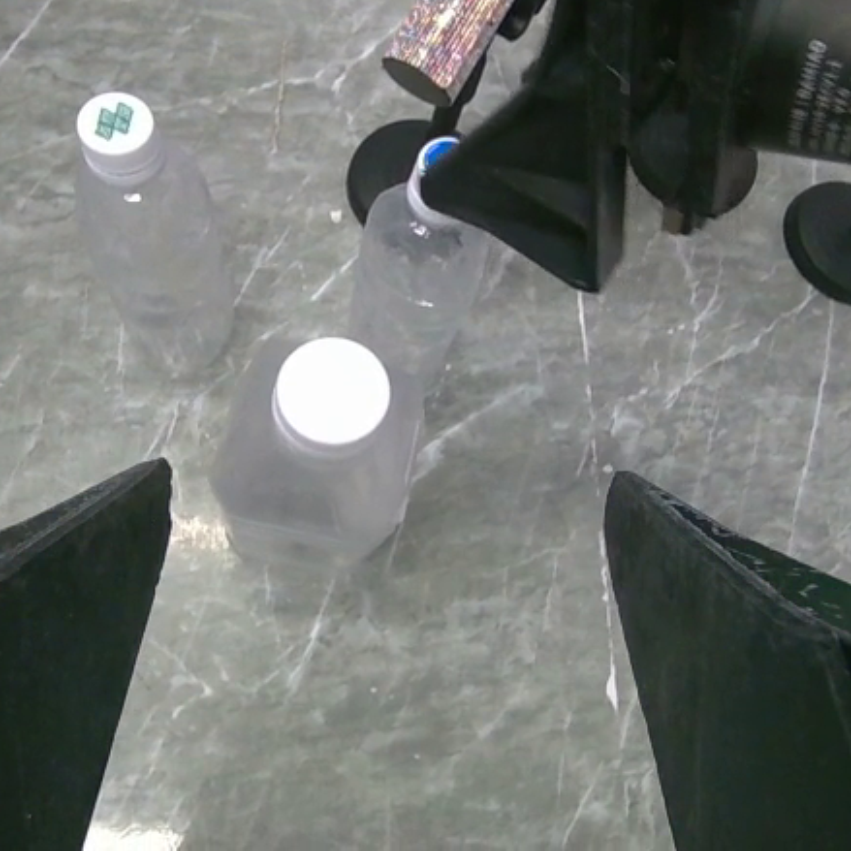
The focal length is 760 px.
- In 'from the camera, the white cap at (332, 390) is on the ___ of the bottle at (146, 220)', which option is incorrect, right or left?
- Left
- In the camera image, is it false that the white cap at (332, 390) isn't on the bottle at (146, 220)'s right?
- Yes
